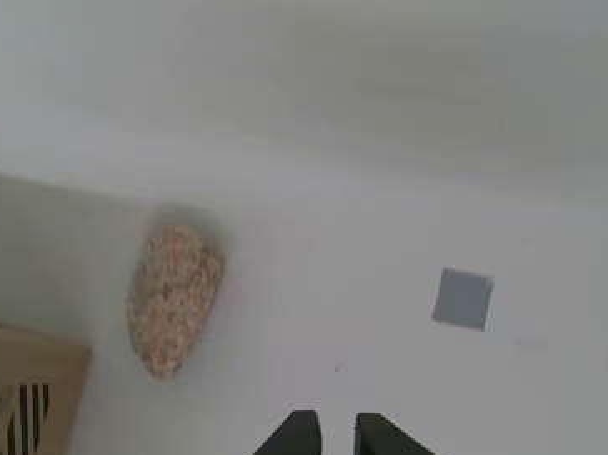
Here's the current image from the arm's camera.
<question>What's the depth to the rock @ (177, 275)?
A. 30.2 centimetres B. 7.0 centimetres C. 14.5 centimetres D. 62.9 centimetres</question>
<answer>A</answer>
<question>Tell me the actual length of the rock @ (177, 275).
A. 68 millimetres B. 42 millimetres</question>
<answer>A</answer>
